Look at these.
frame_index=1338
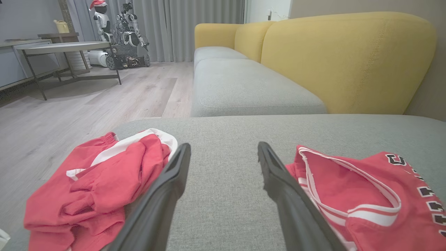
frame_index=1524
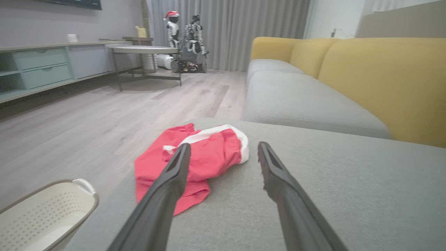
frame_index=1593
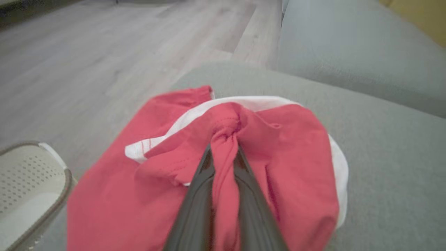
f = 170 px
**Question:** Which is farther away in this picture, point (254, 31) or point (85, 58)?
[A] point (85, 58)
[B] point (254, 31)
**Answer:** B

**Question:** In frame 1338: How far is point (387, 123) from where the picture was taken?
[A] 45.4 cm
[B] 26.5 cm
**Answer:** A

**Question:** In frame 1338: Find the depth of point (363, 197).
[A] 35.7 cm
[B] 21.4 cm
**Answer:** B

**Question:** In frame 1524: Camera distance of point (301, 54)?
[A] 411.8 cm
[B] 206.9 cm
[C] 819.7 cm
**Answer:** B

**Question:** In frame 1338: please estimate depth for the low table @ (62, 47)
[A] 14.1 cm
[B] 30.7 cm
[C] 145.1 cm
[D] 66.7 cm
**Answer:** C

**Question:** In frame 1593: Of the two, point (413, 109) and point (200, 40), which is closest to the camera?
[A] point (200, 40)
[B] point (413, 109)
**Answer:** B

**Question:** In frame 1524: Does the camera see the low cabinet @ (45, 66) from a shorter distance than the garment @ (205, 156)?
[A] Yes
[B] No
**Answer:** B

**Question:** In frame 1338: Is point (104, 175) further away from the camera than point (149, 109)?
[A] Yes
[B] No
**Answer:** B

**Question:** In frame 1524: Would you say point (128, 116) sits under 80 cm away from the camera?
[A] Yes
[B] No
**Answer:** B

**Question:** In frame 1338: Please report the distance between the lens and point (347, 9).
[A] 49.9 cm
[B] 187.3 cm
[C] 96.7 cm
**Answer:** C

